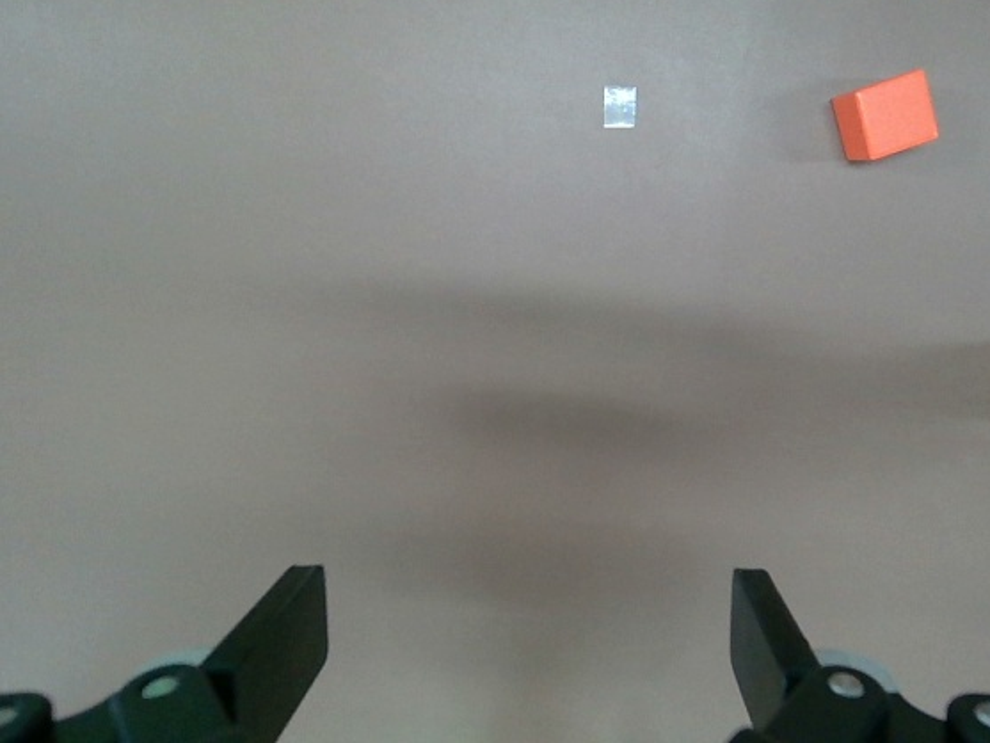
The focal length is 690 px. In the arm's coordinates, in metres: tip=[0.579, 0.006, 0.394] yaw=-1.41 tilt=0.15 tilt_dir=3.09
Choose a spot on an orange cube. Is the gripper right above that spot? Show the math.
Orange cube: at (886, 119)
Going straight down, the gripper lands at: (577, 282)
Error right in the image ≈ 0.219 m
Error up in the image ≈ 0.121 m
Image right, in the arm's axes = (cos(yaw), sin(yaw)) = (cos(-1.41), sin(-1.41)) = (0.160, -0.987)
Image up, in the arm's axes = (-sin(yaw), cos(yaw)) = (0.987, 0.160)
Move = error right * image right + error up * image up = 0.219 * (0.160, -0.987) + 0.121 * (0.987, 0.160) = (0.154, -0.197) m
Target = tip + move = (0.579, 0.006) + (0.154, -0.197) = (0.733, -0.191) m
Length of the move = sqrt(0.154^2 + (-0.197)^2) = 0.250 m
Lined up (within 0.02 m)? 0.250 >= 0.02, so no
